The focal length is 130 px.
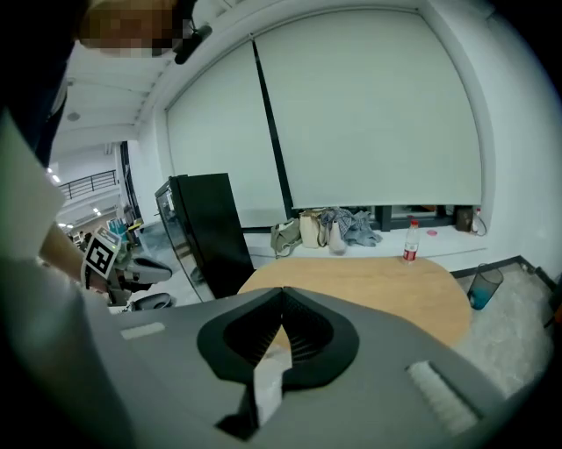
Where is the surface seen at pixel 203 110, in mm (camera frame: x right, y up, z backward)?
(-925, 1297, -1122)

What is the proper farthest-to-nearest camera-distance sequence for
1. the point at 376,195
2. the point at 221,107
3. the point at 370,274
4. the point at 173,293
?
the point at 173,293, the point at 221,107, the point at 376,195, the point at 370,274

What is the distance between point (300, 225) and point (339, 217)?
1.045 ft

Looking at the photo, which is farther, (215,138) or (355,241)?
(215,138)

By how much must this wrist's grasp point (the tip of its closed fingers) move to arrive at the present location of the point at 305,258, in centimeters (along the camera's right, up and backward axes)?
(13.8, -16.5, -65.7)

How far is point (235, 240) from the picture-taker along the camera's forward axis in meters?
0.89

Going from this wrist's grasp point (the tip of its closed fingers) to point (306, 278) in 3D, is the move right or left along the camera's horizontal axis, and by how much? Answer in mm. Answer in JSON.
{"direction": "right", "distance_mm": 117}

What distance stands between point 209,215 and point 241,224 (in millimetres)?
757

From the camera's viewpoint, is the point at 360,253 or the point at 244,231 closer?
the point at 360,253

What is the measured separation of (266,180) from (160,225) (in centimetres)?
167.5

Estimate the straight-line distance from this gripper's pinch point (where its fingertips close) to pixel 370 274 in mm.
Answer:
602

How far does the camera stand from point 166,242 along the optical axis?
1.54 m

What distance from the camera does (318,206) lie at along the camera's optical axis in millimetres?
1108

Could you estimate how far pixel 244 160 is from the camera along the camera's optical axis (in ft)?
3.83

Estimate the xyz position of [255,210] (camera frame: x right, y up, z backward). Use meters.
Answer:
(-0.274, 0.118, -1.318)

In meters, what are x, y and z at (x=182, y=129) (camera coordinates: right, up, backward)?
(-1.387, 1.273, -1.335)

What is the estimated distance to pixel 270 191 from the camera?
118.2 centimetres

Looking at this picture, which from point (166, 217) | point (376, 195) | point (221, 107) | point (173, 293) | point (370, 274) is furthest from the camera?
point (173, 293)

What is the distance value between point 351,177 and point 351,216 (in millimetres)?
327

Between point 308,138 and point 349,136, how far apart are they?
0.31m

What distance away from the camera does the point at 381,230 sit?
3.083 feet

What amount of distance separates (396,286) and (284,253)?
2.553ft

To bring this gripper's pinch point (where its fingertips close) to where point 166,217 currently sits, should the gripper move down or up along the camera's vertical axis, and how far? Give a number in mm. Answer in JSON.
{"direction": "up", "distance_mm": 76}

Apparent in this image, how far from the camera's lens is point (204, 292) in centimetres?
78.7

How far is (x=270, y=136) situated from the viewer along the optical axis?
998mm

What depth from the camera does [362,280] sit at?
0.50 m
